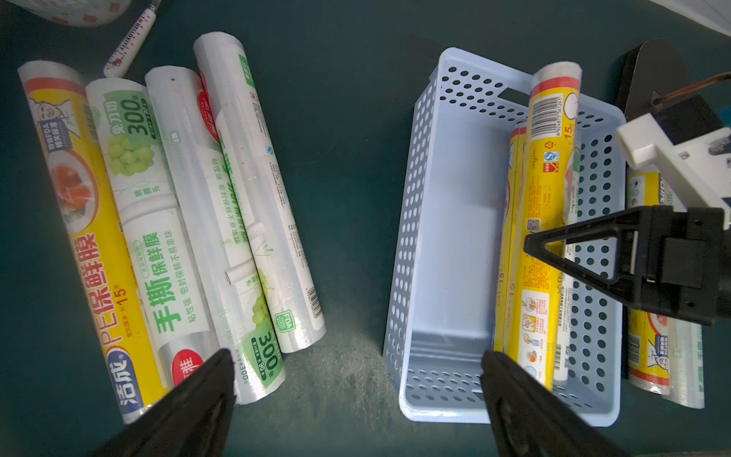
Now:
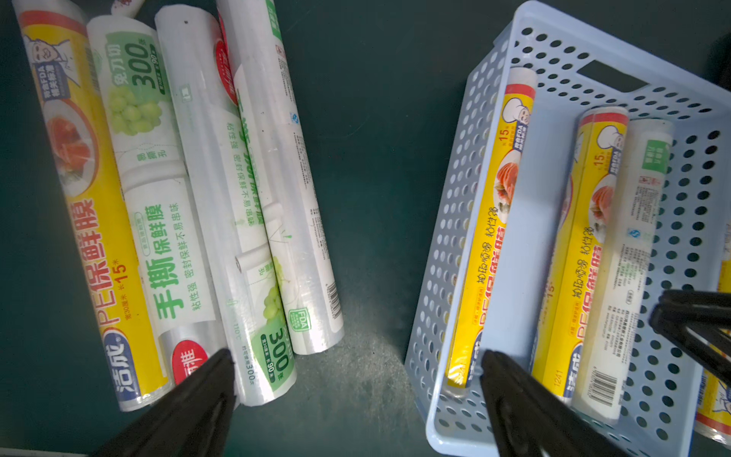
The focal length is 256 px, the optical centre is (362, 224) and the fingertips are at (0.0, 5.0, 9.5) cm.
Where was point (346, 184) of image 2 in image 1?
[318, 201]
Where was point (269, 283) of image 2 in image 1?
[256, 292]
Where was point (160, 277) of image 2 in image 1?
[158, 296]
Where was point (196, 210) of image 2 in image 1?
[188, 234]
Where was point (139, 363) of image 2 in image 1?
[141, 376]
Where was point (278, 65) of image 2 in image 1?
[253, 108]
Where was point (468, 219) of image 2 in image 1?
[419, 221]
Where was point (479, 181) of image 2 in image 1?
[425, 190]
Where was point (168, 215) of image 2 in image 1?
[163, 241]
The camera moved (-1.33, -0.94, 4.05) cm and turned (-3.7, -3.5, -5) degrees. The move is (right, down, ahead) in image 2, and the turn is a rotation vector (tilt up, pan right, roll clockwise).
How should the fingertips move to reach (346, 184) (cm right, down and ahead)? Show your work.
Match in image 1: (318, 201)
Lens distortion: small
Corrected for the turn = (318, 201) rotated by (3.7, 3.5, 5) degrees = (337, 181)
Shift in x = 337 - 346 = -9 px, too small to triangulate
Depth ≈ 26.1 cm
Right of the camera ≈ -1.6 cm
Down from the camera ≈ -3.8 cm
Offset = (right, down, depth) - fingertips = (-1.6, -3.8, 26.1) - (0.0, 5.0, 9.5) = (-1.6, -8.8, 16.6) cm
If I closed now, would that point be between the fingertips? no
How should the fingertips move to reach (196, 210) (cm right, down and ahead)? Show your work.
Match in image 1: (188, 234)
Lens distortion: small
Corrected for the turn = (188, 234) rotated by (3.7, 3.5, 5) degrees = (210, 203)
Shift in x = 210 - 196 = 14 px
Pixels from centre = 210 - 362 = -152 px
Depth = (focal length · move right - pixels from centre · move ahead) / shift = (256 · (-1.33) - (-152) · 4.05) / 14 = (-340.48 - (-615.6)) / 14 = 275.12 / 14 = 19.7 cm
Right of the camera = (x - centre x) · depth / focal length = (196 - 362) · 19.7 / 256 = -12.8 cm
Down from the camera = (y - centre y) · depth / focal length = (210 - 224) · 19.7 / 256 = -1.1 cm
Offset = (right, down, depth) - fingertips = (-12.8, -1.1, 19.7) - (0.0, 5.0, 9.5) = (-12.8, -6.1, 10.2) cm
If I closed now, would that point be between the fingertips? no
